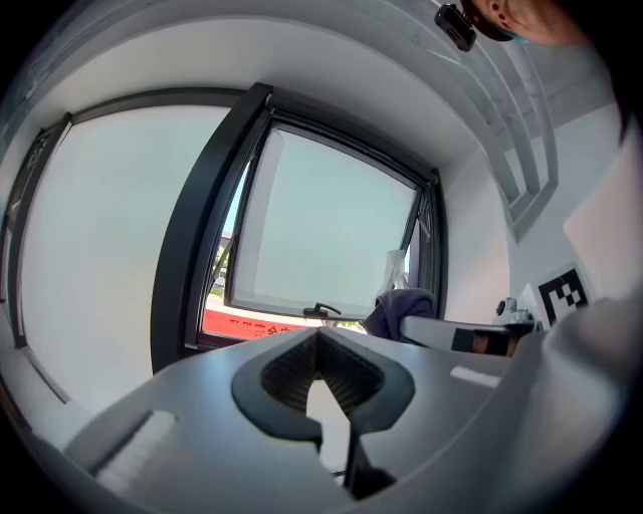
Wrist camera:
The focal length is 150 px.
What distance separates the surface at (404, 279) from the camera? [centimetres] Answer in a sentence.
The distance between the lens and the surface at (404, 279) is 69.8 cm.
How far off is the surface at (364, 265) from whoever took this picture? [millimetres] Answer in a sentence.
Looking through the camera, the surface at (364, 265) is about 721 mm away.
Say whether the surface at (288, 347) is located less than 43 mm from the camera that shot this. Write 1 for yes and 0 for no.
0
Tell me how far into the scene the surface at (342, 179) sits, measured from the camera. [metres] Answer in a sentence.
Along the camera's viewing axis, the surface at (342, 179) is 0.612 m out.
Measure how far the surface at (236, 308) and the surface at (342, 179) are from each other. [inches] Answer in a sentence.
Taking depth into account, the surface at (236, 308) and the surface at (342, 179) are 28.3 in apart.
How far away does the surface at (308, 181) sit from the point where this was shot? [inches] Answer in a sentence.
The surface at (308, 181) is at a depth of 22.8 in.
